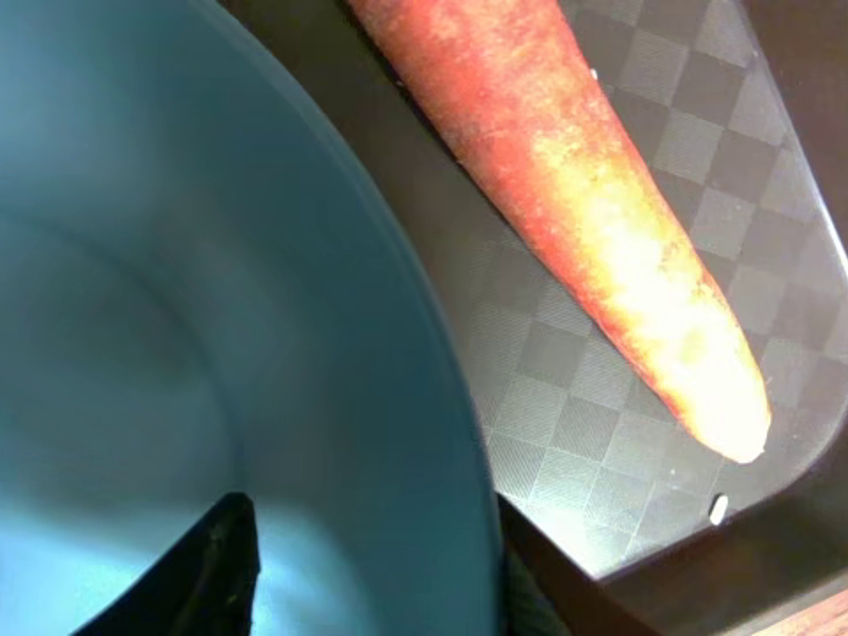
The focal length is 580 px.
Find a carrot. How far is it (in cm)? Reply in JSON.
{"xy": [484, 53], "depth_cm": 9.0}
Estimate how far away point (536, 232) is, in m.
0.102
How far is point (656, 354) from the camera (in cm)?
10.3
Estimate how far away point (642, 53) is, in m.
0.115
